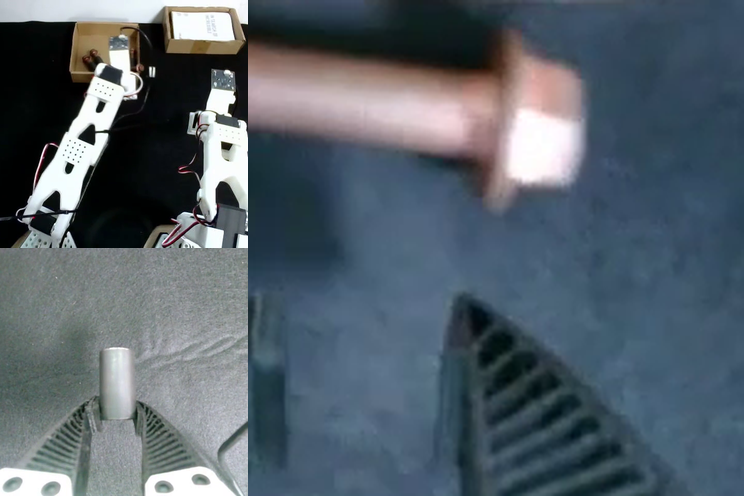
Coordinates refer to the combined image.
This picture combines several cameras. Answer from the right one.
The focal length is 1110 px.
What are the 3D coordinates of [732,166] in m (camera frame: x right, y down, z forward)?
(0.030, -0.010, 0.144)

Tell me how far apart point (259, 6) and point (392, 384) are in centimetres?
4.9

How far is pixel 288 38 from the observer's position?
0.425 ft

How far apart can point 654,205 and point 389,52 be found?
0.038 m

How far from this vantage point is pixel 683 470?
0.150 m

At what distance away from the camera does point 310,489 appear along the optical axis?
0.139 metres

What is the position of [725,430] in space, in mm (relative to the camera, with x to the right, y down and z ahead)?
(29, 24, 150)

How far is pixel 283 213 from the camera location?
132 mm

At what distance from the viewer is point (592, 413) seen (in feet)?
0.365

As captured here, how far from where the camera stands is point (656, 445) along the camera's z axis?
149mm

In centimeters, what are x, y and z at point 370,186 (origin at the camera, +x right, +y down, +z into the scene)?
(-1.5, -0.7, 13.4)

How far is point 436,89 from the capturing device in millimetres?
124

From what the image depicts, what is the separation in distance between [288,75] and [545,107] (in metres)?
0.029

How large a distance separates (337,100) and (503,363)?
3.4 cm

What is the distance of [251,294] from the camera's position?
5.24 inches

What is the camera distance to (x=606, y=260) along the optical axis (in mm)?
143
